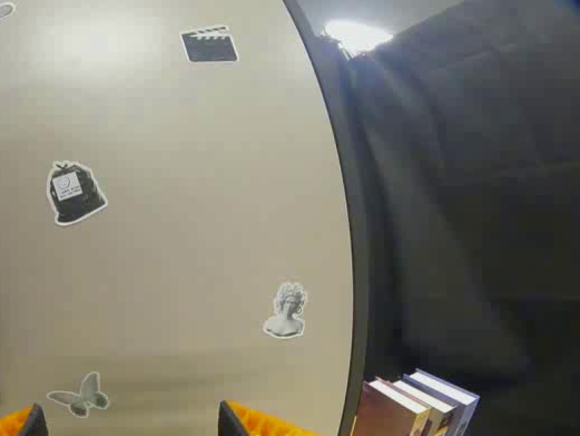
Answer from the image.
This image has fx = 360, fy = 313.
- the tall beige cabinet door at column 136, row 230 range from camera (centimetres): 24.6
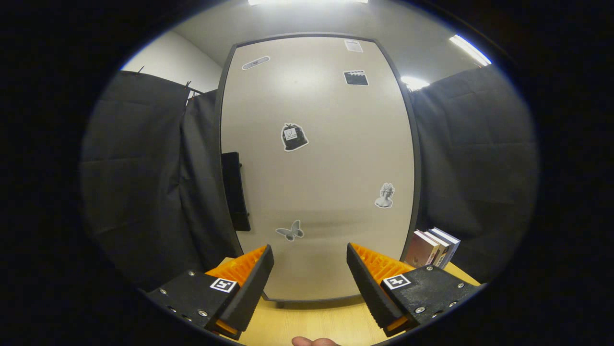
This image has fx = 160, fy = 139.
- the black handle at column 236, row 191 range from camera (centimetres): 24.3
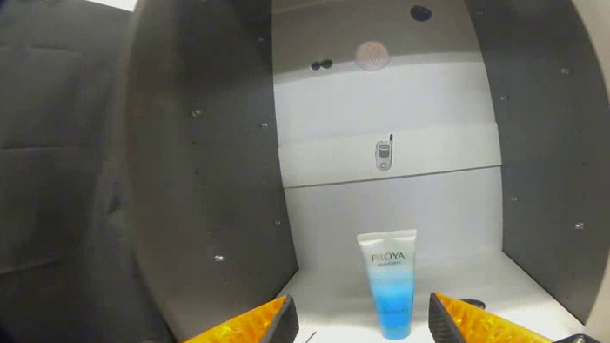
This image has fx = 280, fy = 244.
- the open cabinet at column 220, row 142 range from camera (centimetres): 30.4
